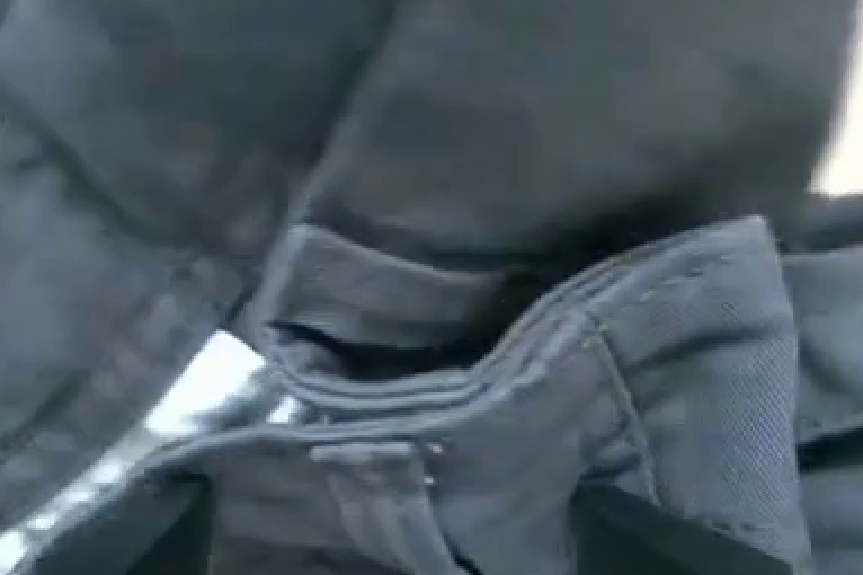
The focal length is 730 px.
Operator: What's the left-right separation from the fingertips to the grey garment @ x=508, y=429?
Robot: right 1.3 cm
